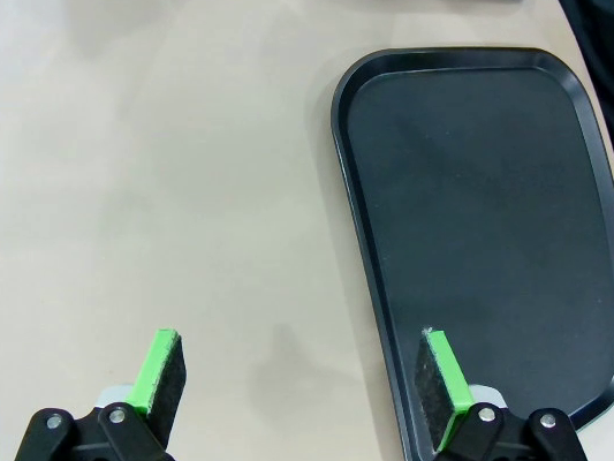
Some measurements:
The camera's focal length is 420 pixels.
Query: Identify the one closer to the camera: the point at x=43, y=179 or the point at x=552, y=395. Answer in a sentence.
Result: The point at x=43, y=179 sits closer.
Query: Identify the one closer to the camera: the point at x=24, y=254 or the point at x=523, y=63. Tell me briefly.
Result: The point at x=24, y=254, I think.
Query: How far does the camera sit from the point at x=81, y=156 (centimeters)? Tell me briefly.
Result: Close to 24.7 cm.
